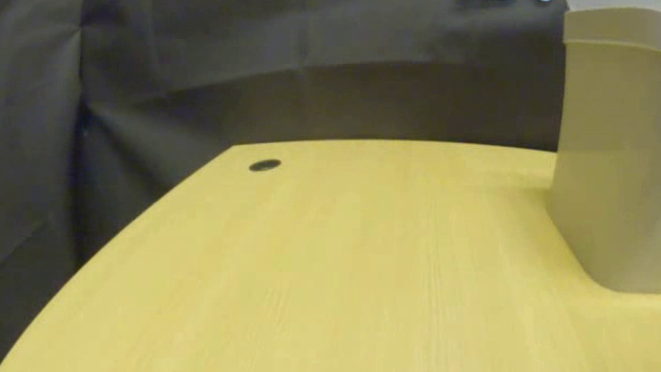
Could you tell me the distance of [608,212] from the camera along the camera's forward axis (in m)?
0.238

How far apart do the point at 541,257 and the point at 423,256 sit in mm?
127

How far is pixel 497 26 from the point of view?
57.5 centimetres

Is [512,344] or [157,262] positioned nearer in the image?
[512,344]

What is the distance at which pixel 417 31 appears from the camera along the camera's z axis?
623 millimetres

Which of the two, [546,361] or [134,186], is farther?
[134,186]

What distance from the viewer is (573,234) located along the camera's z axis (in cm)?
30.4

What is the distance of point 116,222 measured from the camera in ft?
3.069

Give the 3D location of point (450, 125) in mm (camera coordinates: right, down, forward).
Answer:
(244, -154, 696)

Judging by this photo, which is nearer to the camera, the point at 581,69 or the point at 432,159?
the point at 581,69

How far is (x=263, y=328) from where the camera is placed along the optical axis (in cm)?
25.3

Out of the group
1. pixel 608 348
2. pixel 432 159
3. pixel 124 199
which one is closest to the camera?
pixel 608 348

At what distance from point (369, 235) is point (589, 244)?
9.25 inches

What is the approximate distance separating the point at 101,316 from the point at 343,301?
259 millimetres

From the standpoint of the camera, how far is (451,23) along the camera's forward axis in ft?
1.957

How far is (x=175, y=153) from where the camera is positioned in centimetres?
87.4

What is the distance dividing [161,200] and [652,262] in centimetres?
67.4

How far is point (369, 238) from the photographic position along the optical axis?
0.366 meters

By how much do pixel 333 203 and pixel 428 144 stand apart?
33.3 centimetres

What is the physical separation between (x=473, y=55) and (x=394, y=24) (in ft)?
0.553

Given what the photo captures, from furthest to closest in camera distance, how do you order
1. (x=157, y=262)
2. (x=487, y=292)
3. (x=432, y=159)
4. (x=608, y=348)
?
(x=432, y=159)
(x=157, y=262)
(x=487, y=292)
(x=608, y=348)

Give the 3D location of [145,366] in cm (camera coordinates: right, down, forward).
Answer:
(-16.0, 15.1, 21.9)

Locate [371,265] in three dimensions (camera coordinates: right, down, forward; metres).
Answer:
(0.039, 0.085, 0.319)
